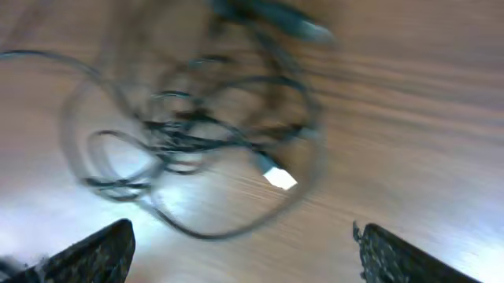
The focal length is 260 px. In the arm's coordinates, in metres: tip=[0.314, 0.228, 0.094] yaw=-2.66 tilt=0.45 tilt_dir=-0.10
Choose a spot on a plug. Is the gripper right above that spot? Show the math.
Plug: pixel (280, 179)
Spot straight below the gripper: (303, 163)
Gap right in the picture: about -0.018 m
Gap up in the picture: about -0.014 m
Picture right, in the arm's axes = (cos(yaw), sin(yaw)) = (cos(-2.66), sin(-2.66)) = (-0.886, -0.463)
Picture up, in the arm's axes = (-sin(yaw), cos(yaw)) = (0.463, -0.886)
Move = gap right * picture right + gap up * picture up = -0.018 * (-0.886, -0.463) + (-0.014) * (0.463, -0.886) = (0.009, 0.021) m
Target = tip + move = (0.314, 0.228) + (0.009, 0.021) = (0.323, 0.249) m
Distance to move = sqrt(0.009^2 + 0.021^2) = 0.023 m
Lined up (within 0.02 m)? 0.023 >= 0.02, so no
